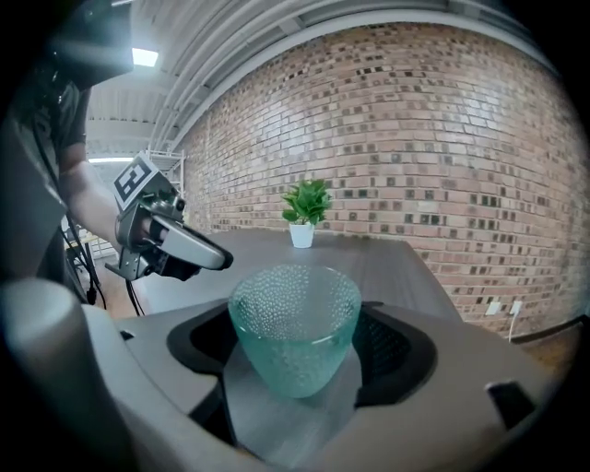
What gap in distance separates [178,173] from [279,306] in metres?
2.964

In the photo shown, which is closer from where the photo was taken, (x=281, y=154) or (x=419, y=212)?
(x=419, y=212)

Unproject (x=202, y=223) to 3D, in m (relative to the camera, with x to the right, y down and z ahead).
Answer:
(-1.241, -0.120, 1.649)

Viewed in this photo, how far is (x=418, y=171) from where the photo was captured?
0.512 metres

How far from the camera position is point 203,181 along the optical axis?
1493 mm

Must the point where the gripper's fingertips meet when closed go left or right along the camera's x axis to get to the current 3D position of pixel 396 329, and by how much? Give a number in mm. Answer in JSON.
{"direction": "right", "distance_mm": 49}

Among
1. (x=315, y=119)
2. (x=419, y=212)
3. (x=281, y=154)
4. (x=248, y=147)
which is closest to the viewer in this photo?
(x=419, y=212)

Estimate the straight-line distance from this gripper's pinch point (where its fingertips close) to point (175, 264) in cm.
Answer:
18.1

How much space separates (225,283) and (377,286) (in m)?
0.347

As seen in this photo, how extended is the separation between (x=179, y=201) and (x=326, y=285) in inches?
9.20

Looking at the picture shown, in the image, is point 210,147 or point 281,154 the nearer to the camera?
point 281,154

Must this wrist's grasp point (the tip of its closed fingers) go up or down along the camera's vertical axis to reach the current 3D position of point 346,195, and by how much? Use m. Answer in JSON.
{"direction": "up", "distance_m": 0.254}

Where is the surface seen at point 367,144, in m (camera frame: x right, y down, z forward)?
(0.375, -0.462, 0.609)

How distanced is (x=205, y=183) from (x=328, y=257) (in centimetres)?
172.9

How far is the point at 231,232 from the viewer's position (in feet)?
3.148

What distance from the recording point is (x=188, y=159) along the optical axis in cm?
170.5

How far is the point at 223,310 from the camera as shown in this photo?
6.4cm

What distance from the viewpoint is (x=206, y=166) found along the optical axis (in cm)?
140.5

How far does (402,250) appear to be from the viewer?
473 mm

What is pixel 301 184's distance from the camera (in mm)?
545

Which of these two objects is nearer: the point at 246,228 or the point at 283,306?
the point at 283,306

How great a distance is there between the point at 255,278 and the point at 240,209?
1215 mm

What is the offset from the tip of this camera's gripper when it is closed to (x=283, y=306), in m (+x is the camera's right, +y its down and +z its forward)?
(-0.002, 0.003, -0.008)

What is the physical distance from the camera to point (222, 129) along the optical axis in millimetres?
1174

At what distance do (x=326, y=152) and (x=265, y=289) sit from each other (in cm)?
83.4

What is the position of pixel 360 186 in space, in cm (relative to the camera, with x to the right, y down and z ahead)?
(34.3, -24.2, 67.3)

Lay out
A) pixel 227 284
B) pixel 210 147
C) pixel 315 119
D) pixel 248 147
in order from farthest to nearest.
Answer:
pixel 210 147 → pixel 248 147 → pixel 315 119 → pixel 227 284
